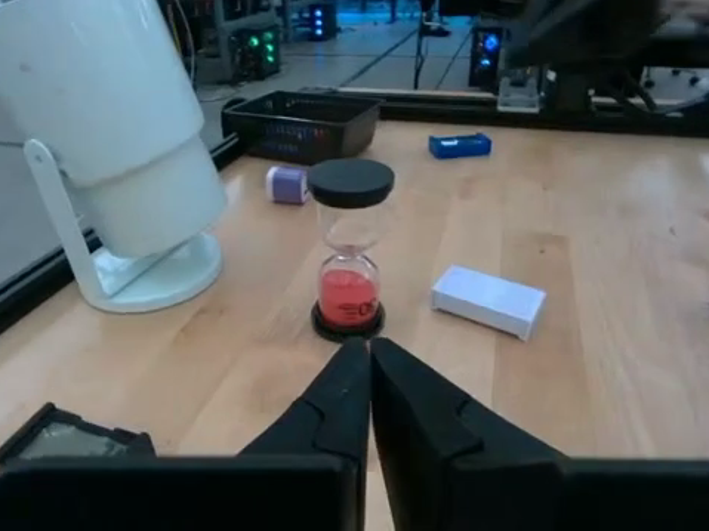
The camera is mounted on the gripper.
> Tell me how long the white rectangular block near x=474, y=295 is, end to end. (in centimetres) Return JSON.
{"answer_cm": 6}
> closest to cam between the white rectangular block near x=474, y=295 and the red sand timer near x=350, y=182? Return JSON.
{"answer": "red sand timer"}
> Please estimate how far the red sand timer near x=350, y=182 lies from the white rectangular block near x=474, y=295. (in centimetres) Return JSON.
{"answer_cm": 11}
